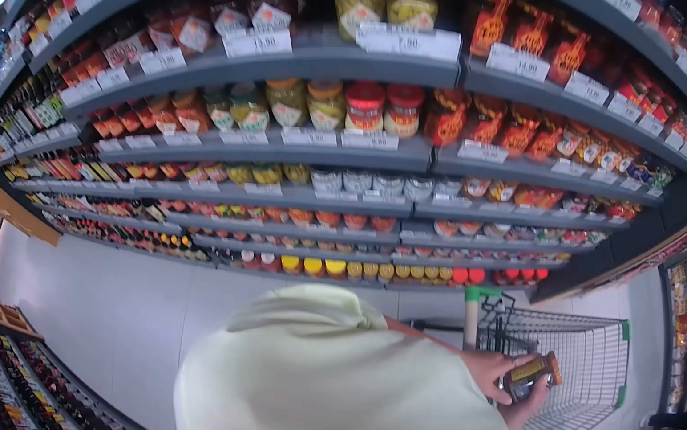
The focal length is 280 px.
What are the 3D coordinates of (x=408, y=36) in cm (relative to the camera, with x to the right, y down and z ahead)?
(7.9, -22.2, 28.4)

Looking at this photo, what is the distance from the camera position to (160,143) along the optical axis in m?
0.51

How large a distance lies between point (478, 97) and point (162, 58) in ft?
1.72

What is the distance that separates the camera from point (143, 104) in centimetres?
44.2

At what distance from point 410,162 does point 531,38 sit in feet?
1.03

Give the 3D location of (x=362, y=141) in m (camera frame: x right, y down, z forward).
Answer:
(0.034, -0.128, 0.469)

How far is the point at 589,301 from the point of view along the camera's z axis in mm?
1163

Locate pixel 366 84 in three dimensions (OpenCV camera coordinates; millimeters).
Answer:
(37, -221, 428)

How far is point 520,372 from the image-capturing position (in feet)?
1.03

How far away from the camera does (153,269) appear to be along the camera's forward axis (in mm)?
1371

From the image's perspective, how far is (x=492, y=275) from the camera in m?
1.17

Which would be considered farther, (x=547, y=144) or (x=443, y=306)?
(x=443, y=306)

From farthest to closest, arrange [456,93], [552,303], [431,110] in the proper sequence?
[552,303] > [431,110] > [456,93]

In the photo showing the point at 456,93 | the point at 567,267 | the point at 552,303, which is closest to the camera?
the point at 456,93

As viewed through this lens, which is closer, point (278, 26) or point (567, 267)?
point (278, 26)

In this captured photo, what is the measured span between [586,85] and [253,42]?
500 millimetres

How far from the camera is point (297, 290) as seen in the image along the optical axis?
30.4 centimetres

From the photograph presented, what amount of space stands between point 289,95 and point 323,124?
81 mm

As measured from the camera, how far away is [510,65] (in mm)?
283

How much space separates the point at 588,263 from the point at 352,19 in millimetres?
1388

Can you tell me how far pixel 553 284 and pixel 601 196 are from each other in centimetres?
83.8

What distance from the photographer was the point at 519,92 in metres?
0.38

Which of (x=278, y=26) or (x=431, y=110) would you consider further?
(x=431, y=110)
